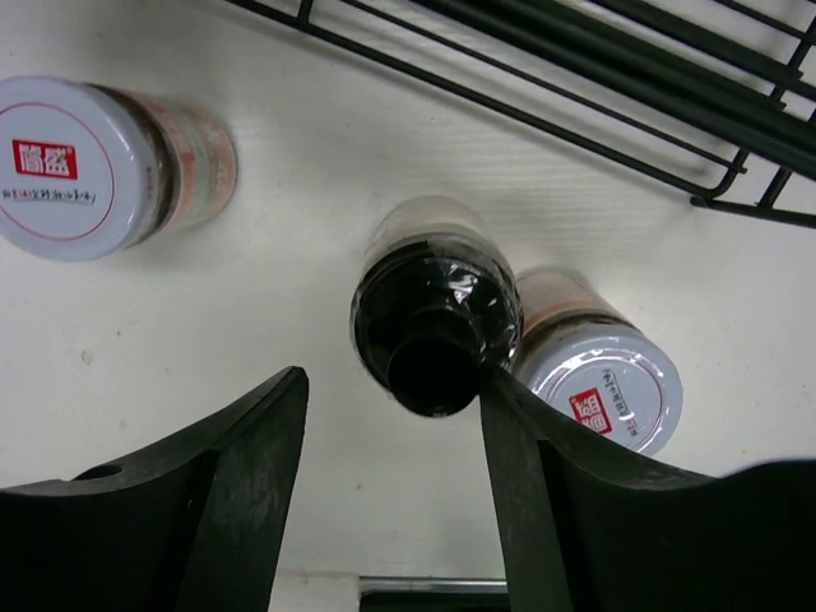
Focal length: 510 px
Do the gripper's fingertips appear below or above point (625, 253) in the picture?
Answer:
Below
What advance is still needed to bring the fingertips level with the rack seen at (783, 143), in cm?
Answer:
Approx. 13.2 cm
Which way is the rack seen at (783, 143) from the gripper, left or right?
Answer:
Right
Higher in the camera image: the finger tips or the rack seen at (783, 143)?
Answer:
The rack seen at (783, 143)
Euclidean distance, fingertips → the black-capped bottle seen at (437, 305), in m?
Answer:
Approx. 0.025 m
